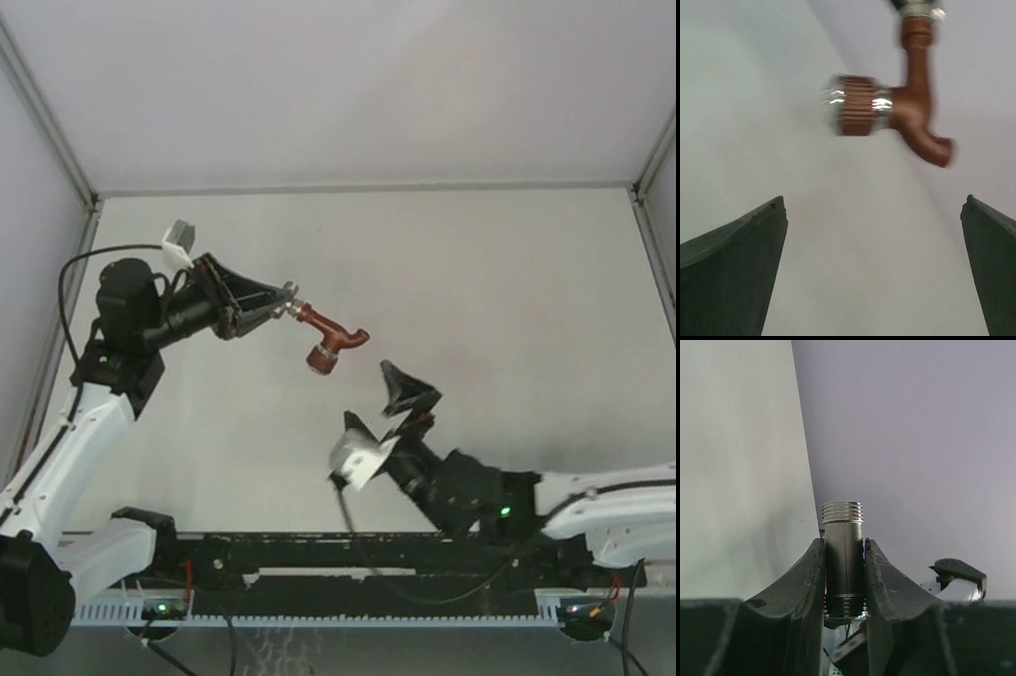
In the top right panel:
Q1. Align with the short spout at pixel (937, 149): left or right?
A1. Right

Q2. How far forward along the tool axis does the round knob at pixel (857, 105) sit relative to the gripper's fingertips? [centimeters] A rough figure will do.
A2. 6 cm

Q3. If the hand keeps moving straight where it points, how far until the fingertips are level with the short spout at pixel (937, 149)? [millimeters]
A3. 44 mm

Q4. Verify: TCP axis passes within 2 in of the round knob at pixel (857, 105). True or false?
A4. True

